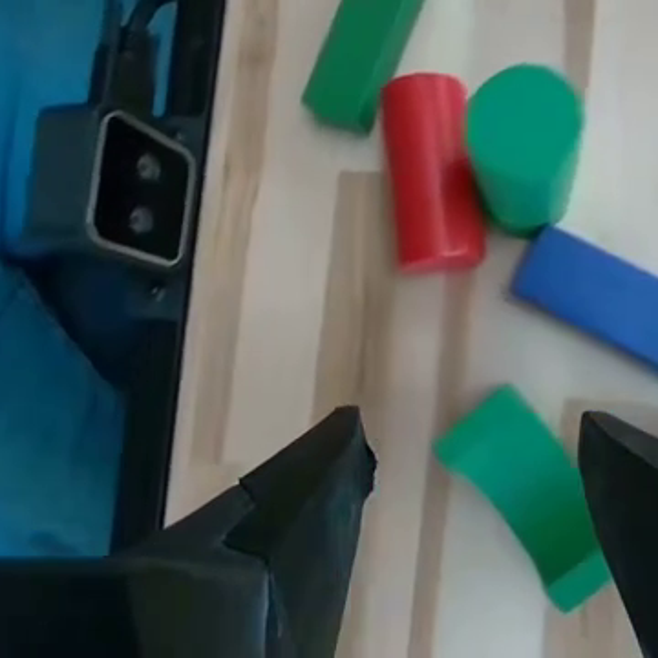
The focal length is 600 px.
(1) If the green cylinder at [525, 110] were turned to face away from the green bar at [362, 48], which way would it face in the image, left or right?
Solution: Right.
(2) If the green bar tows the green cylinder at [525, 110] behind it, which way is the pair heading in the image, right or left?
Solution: Left.
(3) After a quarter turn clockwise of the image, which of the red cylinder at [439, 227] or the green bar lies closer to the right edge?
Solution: The green bar.
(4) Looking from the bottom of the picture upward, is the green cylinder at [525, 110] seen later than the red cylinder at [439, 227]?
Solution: Yes.
